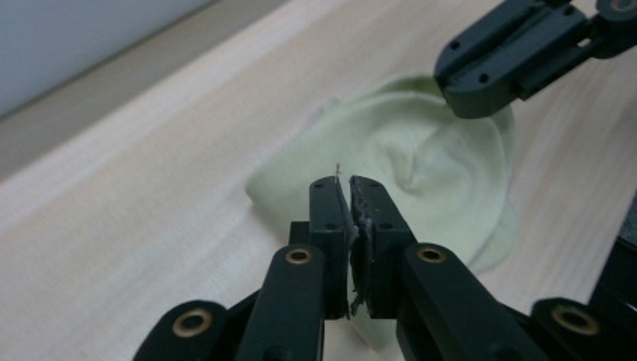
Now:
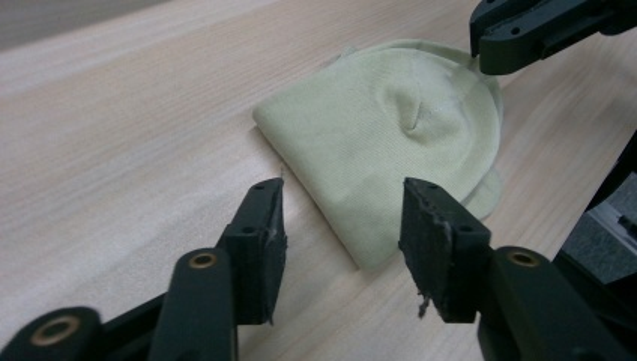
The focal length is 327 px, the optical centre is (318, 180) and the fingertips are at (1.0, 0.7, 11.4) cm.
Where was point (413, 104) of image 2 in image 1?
[406, 157]
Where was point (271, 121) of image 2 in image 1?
[263, 197]
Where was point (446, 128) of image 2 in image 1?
[445, 178]
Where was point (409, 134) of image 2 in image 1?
[406, 189]
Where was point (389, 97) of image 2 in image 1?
[380, 152]
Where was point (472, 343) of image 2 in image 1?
out of view
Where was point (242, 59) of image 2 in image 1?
[229, 132]
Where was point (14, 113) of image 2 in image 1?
[25, 240]
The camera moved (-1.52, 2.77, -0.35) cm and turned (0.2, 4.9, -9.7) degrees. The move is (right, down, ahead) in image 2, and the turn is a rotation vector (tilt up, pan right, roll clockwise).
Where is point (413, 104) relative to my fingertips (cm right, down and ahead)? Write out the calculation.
Match in image 1: (406, 157)
Lens distortion: small
With the camera's turn undone = (406, 157) rotated by (-0.2, -4.9, 9.7) degrees = (379, 171)
Shift in y = 171 - 104 = 67 px
Pixels from centre = 171 - 180 = -9 px
Depth = (focal length × move down - pixels from centre × move ahead) / shift = (327 × 2.77 - (-9) × (-0.35)) / 67 = (905.79 - 3.15) / 67 = 902.64 / 67 = 13.5 cm
Right of the camera = (x - centre x) × depth / focal length = (413 - 318) × 13.5 / 327 = 3.9 cm
Down from the camera = (y - centre y) × depth / focal length = (104 - 180) × 13.5 / 327 = -3.1 cm
From the fingertips = (right, down, depth) - fingertips = (3.9, -3.1, 13.5) - (1.0, 0.7, 11.4) = (2.9, -3.8, 2.1) cm
Between the fingers? no
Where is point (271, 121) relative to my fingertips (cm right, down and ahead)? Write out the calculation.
Match in image 1: (263, 197)
Lens distortion: small
With the camera's turn undone = (263, 197) rotated by (-0.2, -4.9, 9.7) degrees = (232, 186)
Shift in y = 186 - 121 = 65 px
Pixels from centre = 186 - 180 = 6 px
Depth = (focal length × move down - pixels from centre × move ahead) / shift = (327 × 2.77 - 6 × (-0.35)) / 65 = (905.79 - (-2.1)) / 65 = 907.89 / 65 = 14.0 cm
Right of the camera = (x - centre x) × depth / focal length = (271 - 318) × 14.0 / 327 = -2.0 cm
Down from the camera = (y - centre y) × depth / focal length = (121 - 180) × 14.0 / 327 = -2.5 cm
From the fingertips = (right, down, depth) - fingertips = (-2.0, -2.5, 14.0) - (1.0, 0.7, 11.4) = (-3.0, -3.2, 2.6) cm
Between the fingers? no
